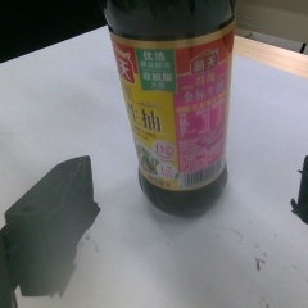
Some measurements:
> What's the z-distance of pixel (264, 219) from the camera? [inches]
7.7 inches
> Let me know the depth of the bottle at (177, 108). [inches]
5.3 inches
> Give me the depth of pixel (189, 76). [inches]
4.9 inches
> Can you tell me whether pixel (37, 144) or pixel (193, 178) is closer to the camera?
pixel (193, 178)
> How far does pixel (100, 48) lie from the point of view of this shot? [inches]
18.8 inches
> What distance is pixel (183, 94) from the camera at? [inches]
5.1 inches
